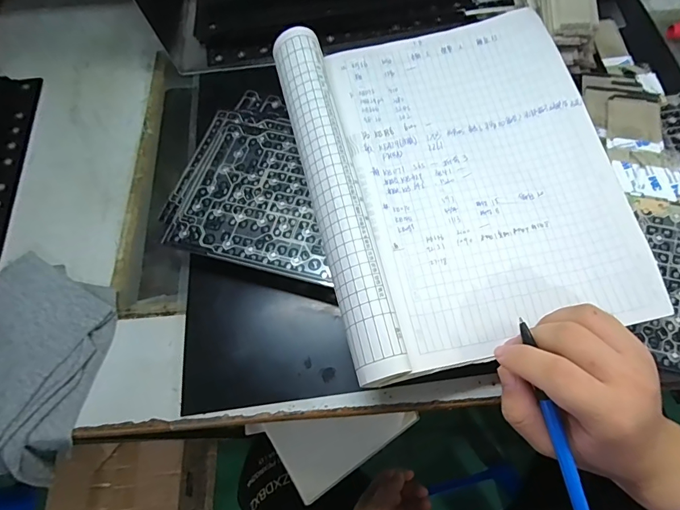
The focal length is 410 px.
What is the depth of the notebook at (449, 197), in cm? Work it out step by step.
Edge pixels: (297, 27), (391, 384)
True size ~ 28.3 cm
Size in the image = sqrt((391 - 297)**2 + (384 - 27)**2) = 369 px
Depth = focal length * true size / size in the image = 410 * 28.3 / 369 = 31.4 cm
